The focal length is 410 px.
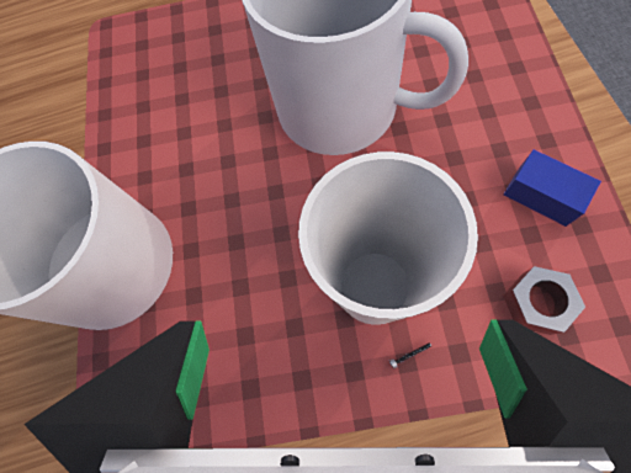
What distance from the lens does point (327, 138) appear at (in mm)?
262

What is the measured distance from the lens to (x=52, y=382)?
0.250m

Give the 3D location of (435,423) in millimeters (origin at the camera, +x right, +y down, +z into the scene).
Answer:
(66, 102, 222)

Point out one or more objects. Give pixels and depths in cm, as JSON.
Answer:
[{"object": "cup", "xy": [387, 235], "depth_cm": 22.4}, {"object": "mug", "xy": [348, 69], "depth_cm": 20.4}, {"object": "nut", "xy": [558, 295], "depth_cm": 22.9}, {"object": "block", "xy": [552, 189], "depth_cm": 23.5}, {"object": "bolt", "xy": [408, 355], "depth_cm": 23.0}]

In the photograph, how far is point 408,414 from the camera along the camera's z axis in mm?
224

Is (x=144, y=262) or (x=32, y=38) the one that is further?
(x=32, y=38)

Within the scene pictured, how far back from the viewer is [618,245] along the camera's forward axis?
243 millimetres

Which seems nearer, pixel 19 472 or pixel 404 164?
pixel 404 164

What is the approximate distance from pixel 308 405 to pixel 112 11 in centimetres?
35.2

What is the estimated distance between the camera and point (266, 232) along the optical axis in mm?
267

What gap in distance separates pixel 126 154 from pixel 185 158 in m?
0.046

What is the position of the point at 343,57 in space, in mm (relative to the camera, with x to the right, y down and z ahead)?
(13, -86, 195)

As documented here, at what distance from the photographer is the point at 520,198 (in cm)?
25.2

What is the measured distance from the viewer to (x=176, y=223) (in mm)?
276

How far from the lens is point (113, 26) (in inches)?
13.37

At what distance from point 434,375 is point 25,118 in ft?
1.151

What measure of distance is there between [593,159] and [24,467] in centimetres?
39.3

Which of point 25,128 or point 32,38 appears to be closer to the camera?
point 25,128
